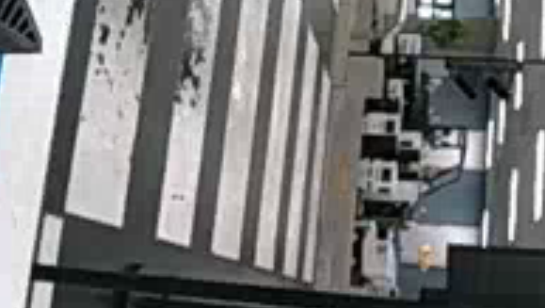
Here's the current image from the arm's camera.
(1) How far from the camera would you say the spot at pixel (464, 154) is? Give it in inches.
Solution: 395.7 inches
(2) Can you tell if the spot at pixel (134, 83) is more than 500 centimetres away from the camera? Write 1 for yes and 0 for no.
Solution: 0
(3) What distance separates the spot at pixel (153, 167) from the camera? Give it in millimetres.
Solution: 2581 millimetres
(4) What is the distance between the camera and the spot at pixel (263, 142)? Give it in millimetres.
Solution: 4259 millimetres
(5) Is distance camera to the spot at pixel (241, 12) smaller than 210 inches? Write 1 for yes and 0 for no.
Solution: 1
